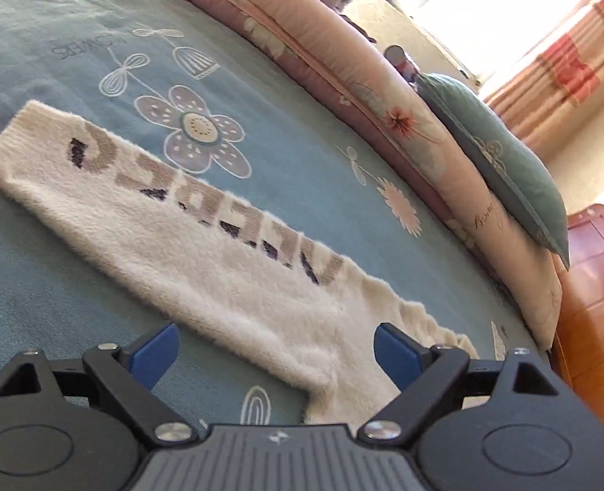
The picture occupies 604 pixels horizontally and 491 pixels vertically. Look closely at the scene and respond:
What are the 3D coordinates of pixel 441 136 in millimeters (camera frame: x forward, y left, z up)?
(795, -344, 263)

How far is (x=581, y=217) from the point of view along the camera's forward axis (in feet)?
4.526

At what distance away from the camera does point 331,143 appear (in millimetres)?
691

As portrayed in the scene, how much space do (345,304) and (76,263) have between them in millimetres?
272

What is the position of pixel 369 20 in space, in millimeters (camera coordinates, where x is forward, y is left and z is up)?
(1950, -464, 1452)

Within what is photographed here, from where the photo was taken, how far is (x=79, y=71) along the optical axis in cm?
32.8

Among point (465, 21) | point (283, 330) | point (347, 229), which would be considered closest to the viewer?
point (283, 330)

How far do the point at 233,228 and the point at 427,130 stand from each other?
628mm

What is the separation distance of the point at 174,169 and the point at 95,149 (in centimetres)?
8.4

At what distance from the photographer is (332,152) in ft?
2.153

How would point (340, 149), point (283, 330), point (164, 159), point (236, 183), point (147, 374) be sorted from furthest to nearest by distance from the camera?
point (340, 149), point (236, 183), point (164, 159), point (283, 330), point (147, 374)

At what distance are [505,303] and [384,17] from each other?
191.6cm

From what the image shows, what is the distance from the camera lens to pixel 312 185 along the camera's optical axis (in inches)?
20.61

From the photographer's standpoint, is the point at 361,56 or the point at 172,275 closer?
the point at 172,275

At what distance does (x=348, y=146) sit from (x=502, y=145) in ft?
1.606

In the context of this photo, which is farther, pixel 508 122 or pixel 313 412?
pixel 508 122

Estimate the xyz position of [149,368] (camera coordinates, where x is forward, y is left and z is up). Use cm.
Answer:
(11.6, 5.5, -4.5)

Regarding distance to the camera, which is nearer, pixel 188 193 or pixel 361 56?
pixel 188 193

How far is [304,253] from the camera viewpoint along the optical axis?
396 mm

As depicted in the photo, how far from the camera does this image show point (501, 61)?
1.955m

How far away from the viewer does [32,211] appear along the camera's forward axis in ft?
0.708

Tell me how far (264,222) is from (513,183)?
823 millimetres

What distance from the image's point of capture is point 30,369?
0.071 m
